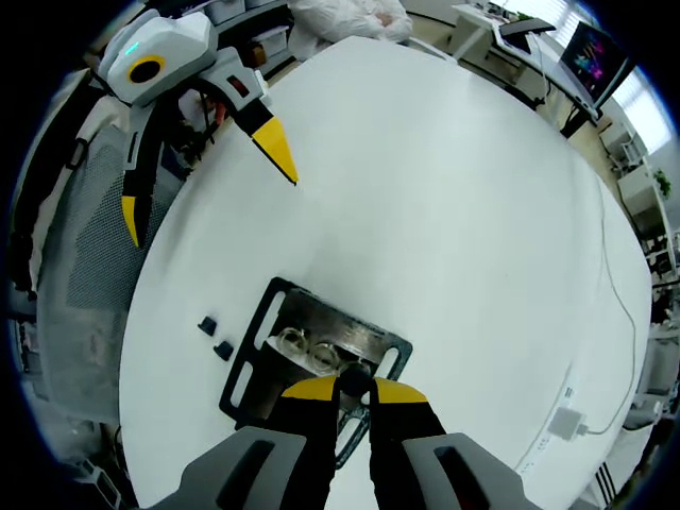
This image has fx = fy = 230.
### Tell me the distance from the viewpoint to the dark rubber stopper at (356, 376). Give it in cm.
roughly 11.7 cm

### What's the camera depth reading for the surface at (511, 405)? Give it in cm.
roughly 17.0 cm

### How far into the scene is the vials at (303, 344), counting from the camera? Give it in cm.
roughly 13.9 cm

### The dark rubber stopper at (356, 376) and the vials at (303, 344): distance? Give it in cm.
roughly 4.2 cm

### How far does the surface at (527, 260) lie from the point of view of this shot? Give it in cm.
roughly 20.0 cm

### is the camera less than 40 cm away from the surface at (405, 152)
yep

